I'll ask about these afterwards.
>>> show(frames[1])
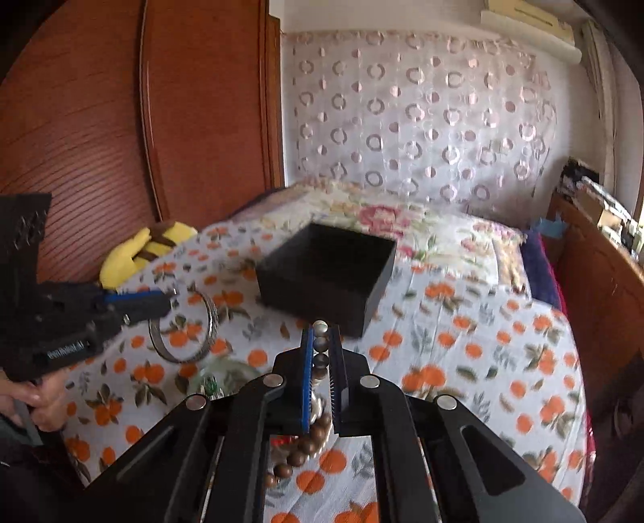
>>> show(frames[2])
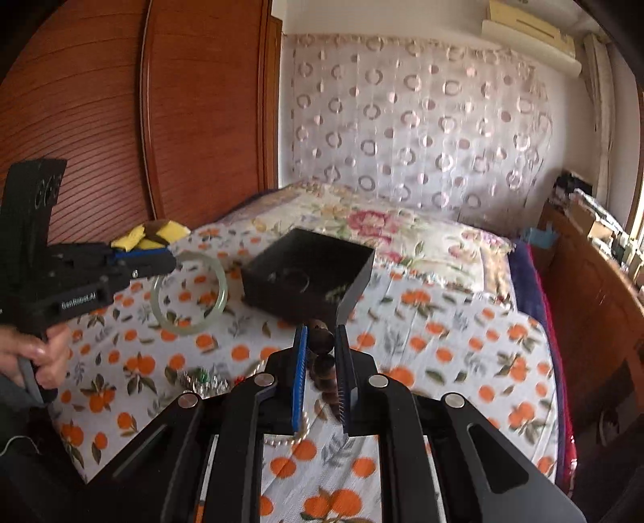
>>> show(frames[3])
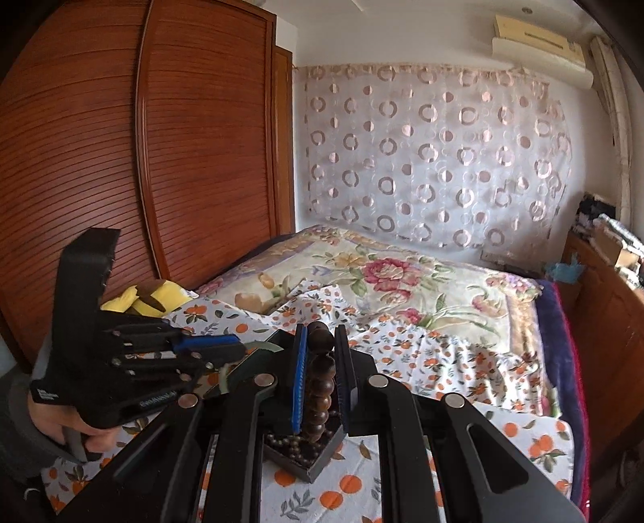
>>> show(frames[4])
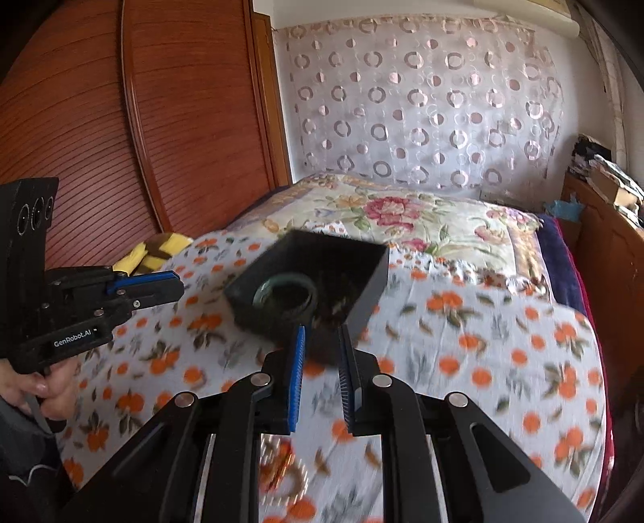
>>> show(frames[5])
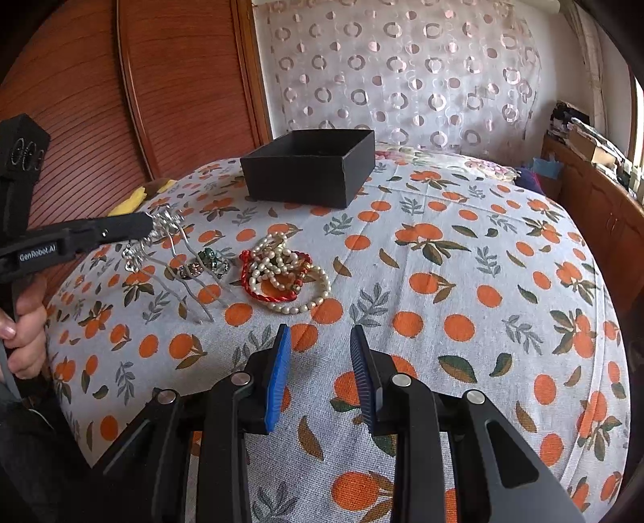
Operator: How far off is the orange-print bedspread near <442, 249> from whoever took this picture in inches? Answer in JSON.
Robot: {"estimate_in": 7.5}
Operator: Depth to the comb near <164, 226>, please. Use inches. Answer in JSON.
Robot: {"estimate_in": 6.1}
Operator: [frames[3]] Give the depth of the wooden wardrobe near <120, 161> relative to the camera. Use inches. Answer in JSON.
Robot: {"estimate_in": 23.1}
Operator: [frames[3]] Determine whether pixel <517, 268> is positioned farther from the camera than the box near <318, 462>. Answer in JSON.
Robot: {"estimate": true}
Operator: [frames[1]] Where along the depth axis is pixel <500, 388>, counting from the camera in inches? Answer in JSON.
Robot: {"estimate_in": 7.1}
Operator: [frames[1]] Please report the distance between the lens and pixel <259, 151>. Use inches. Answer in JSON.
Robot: {"estimate_in": 48.4}
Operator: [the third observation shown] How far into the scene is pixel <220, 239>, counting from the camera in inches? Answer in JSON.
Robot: {"estimate_in": 42.2}
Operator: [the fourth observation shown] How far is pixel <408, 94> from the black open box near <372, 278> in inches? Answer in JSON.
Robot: {"estimate_in": 75.7}
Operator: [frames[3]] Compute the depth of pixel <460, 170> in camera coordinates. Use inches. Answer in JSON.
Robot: {"estimate_in": 60.4}
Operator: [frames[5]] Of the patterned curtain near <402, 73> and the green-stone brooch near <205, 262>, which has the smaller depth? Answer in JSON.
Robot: {"estimate": "green-stone brooch"}
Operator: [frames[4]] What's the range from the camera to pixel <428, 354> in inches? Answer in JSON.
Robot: {"estimate_in": 8.1}
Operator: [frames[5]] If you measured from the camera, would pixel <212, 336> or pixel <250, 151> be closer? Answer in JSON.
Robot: {"estimate": "pixel <212, 336>"}
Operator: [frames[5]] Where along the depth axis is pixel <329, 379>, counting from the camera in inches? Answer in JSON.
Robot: {"estimate_in": 5.0}
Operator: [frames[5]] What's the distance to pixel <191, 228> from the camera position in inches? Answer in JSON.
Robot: {"estimate_in": 10.5}
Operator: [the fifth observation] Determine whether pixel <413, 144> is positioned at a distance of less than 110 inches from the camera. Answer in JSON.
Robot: {"estimate": true}
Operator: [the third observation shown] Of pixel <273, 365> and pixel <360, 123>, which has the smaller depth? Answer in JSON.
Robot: {"estimate": "pixel <273, 365>"}
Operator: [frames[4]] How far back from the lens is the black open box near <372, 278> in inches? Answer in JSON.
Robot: {"estimate_in": 8.5}
